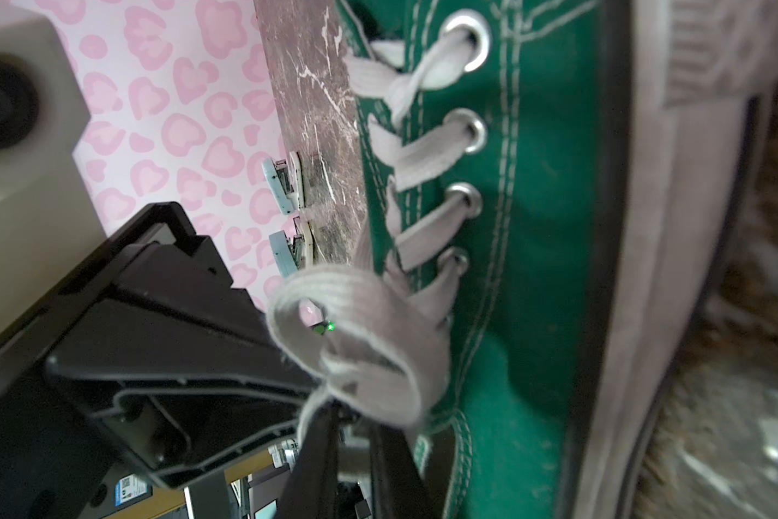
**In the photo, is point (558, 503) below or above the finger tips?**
below

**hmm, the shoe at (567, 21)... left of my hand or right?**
right

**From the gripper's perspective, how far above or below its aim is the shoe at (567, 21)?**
86 millimeters up

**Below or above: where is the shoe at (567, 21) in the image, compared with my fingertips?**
above

